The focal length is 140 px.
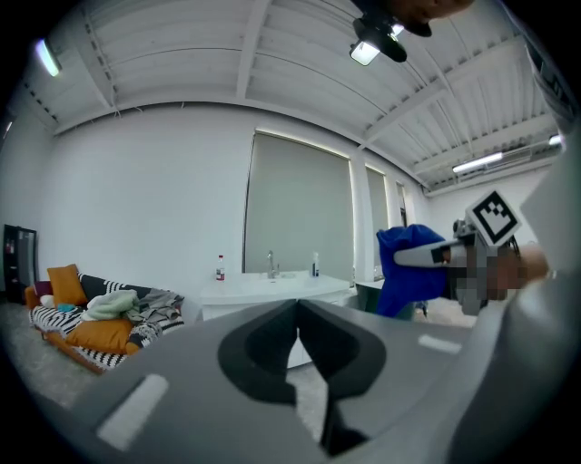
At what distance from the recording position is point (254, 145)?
4.936 feet

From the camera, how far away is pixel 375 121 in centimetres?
157.3

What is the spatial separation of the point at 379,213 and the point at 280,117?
2.226m

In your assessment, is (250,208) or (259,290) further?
(250,208)

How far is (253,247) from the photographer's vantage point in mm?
1392

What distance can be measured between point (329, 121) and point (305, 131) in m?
0.362

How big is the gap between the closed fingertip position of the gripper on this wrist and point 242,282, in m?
1.003

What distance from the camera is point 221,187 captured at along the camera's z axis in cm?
117.9

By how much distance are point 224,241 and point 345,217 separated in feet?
5.191

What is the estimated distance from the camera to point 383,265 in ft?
0.676

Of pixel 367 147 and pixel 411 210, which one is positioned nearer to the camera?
pixel 367 147

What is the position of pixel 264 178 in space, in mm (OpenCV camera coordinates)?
(-332, -612, 1513)

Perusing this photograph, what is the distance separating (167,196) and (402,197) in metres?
4.137

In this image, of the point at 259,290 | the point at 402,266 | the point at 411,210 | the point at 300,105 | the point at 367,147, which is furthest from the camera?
the point at 411,210

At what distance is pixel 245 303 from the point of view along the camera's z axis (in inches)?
26.91

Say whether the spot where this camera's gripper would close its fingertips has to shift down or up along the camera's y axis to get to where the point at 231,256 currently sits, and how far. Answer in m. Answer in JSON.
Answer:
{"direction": "down", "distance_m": 0.167}

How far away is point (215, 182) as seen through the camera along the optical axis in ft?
3.803

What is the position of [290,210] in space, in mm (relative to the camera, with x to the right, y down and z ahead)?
(-26, -244, 1589)

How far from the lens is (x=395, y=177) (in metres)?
2.506

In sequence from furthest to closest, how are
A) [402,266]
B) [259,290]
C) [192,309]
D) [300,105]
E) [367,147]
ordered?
[367,147]
[300,105]
[192,309]
[259,290]
[402,266]

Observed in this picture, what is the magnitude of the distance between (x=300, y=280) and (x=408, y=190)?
11.195 feet

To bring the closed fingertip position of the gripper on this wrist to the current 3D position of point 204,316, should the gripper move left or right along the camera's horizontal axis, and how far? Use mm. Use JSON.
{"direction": "left", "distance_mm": 505}

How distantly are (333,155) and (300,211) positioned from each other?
1.177 meters

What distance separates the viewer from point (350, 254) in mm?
1866

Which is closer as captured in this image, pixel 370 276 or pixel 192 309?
pixel 192 309

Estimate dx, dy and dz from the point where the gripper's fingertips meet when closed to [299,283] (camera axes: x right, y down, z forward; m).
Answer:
(0.038, 0.354, 0.919)

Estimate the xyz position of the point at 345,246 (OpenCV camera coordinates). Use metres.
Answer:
(0.732, 0.207, 1.840)
